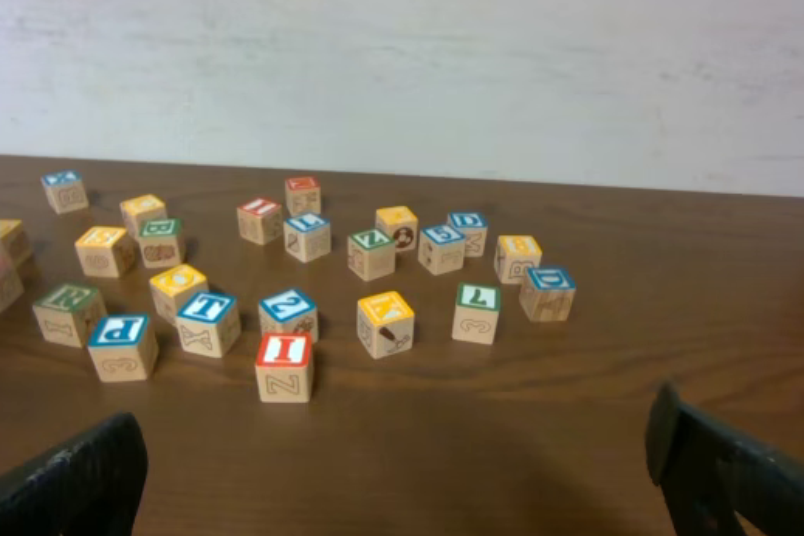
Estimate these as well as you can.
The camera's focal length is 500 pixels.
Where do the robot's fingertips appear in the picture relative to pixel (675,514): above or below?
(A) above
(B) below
A
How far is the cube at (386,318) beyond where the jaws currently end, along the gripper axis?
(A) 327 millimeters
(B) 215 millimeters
B
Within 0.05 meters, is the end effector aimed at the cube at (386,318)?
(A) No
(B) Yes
A
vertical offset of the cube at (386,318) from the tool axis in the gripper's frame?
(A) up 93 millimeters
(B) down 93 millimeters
B
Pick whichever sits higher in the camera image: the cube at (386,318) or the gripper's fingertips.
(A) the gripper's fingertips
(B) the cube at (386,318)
B
